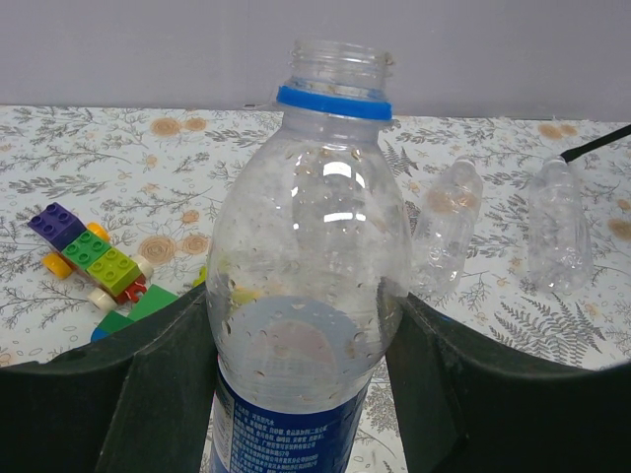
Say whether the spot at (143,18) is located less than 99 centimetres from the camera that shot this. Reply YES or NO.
YES
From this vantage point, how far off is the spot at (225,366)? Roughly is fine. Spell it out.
Twelve centimetres
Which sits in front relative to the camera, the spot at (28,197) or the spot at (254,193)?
The spot at (254,193)
